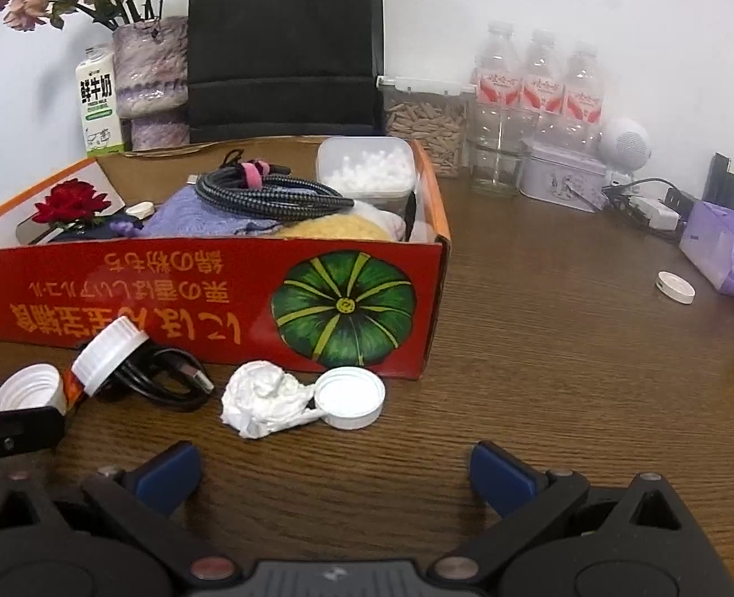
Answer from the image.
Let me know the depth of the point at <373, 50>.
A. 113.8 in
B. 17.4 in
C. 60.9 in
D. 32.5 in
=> B.
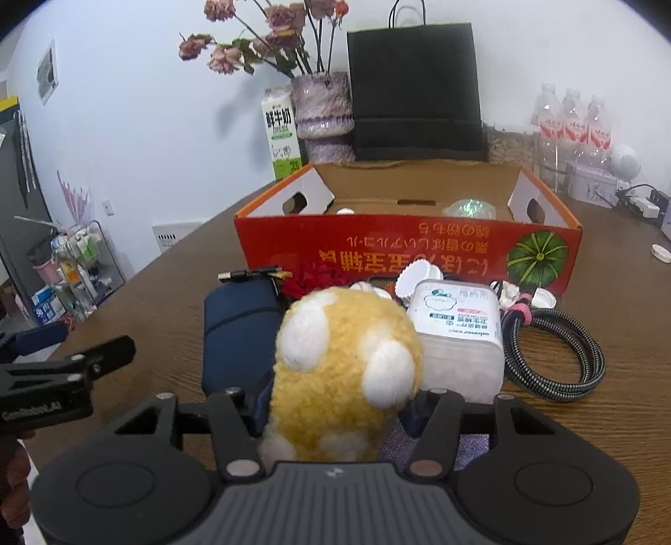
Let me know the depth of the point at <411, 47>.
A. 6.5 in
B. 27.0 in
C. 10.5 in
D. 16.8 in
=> D.
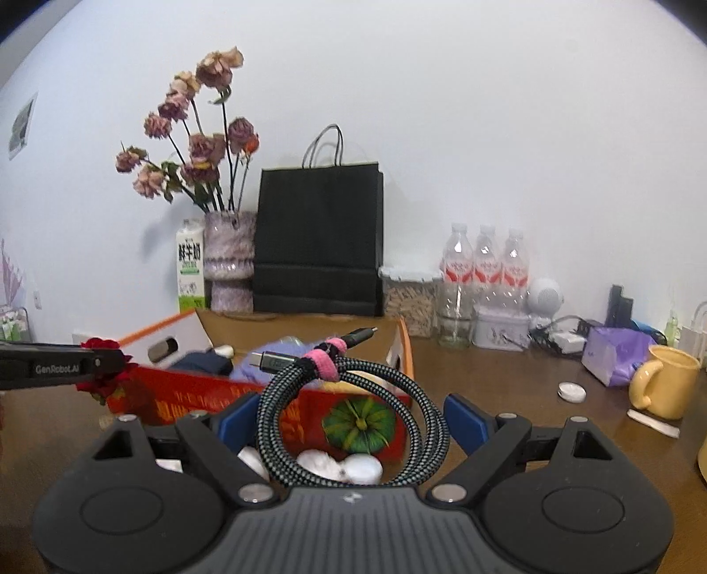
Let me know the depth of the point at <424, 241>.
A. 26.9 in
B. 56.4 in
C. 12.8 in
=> A.
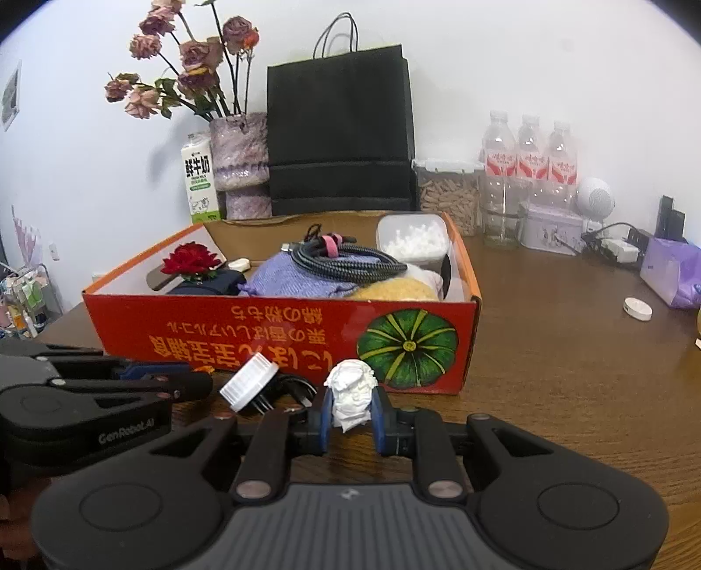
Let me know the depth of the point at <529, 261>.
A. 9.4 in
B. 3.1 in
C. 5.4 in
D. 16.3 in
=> D.
